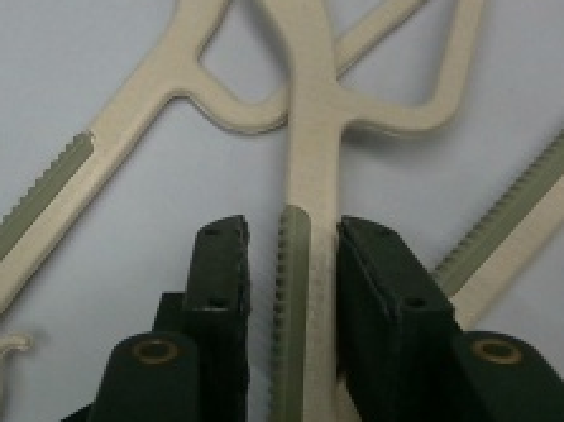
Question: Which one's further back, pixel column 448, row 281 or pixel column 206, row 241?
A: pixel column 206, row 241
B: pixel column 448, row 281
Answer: B

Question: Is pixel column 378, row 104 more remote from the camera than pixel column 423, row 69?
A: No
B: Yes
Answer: A

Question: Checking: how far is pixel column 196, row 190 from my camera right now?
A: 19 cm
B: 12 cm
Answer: B

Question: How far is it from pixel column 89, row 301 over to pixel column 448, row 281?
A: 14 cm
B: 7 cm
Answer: B

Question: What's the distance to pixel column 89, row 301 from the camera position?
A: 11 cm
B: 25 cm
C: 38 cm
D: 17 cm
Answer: A

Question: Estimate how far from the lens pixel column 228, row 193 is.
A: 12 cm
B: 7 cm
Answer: A

